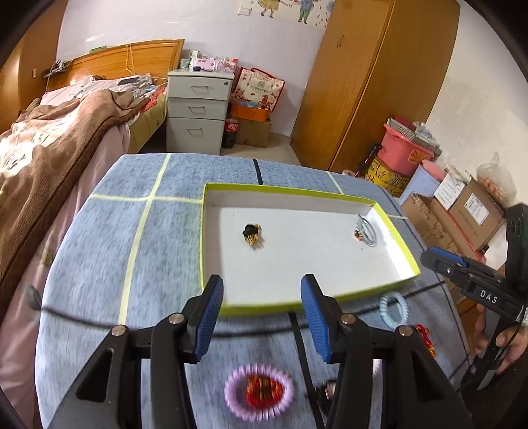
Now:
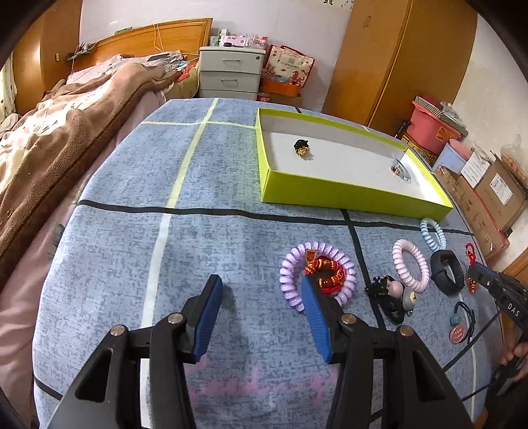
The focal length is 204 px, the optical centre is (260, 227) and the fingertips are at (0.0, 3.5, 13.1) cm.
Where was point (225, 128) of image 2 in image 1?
[172, 207]
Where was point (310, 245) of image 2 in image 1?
[249, 367]
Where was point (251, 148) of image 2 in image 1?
[197, 238]
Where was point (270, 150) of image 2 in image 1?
[217, 243]
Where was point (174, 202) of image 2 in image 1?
[124, 318]
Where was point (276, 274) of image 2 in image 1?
[220, 391]
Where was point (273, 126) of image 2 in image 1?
[223, 200]
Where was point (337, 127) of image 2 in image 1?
[296, 194]
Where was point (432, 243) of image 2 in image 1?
[391, 322]
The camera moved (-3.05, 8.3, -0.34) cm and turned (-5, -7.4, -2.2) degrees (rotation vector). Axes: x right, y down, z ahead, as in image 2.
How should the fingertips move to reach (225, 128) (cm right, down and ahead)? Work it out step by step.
Same point in image 1: (172, 207)
Lens distortion: too large to triangulate
Estimated depth ≈ 24.8 cm
Right of the camera ≈ -4.7 cm
Down from the camera ≈ -13.3 cm
Offset = (right, down, depth) - fingertips = (-4.7, -13.3, 24.8) - (0.0, 3.5, 13.1) = (-4.7, -16.8, 11.7) cm
Would the fingertips close on that exact spot? no
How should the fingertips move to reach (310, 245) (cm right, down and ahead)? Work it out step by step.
Same point in image 1: (249, 367)
Lens distortion: too large to triangulate
Estimated depth ≈ 13.7 cm
Right of the camera = (x - centre x) * depth / focal length = (310 - 260) * 13.7 / 204 = 3.4 cm
Down from the camera = (y - centre y) * depth / focal length = (245 - 227) * 13.7 / 204 = 1.2 cm
Offset = (right, down, depth) - fingertips = (3.4, 1.2, 13.7) - (0.0, 3.5, 13.1) = (3.4, -2.3, 0.6) cm
Would the fingertips close on that exact spot? no
